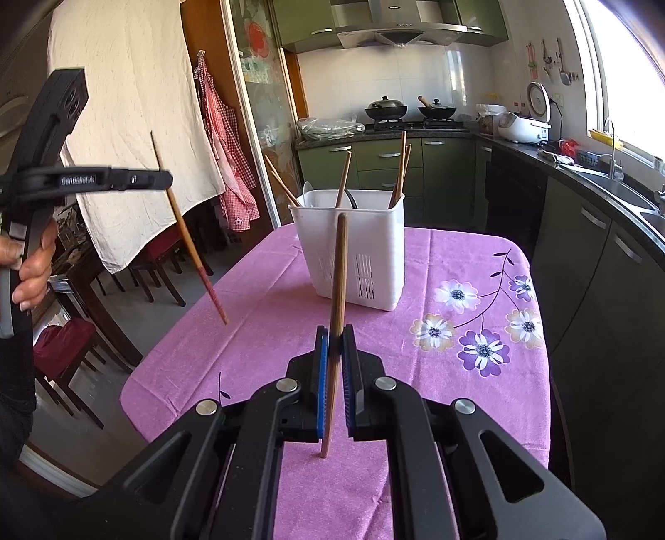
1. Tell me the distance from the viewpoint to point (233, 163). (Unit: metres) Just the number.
1.155
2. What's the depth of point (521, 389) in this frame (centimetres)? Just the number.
21.1
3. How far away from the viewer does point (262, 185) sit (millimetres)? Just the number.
1271
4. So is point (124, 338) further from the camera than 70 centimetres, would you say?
yes
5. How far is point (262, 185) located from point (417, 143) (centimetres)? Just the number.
106.8
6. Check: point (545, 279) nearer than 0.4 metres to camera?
no
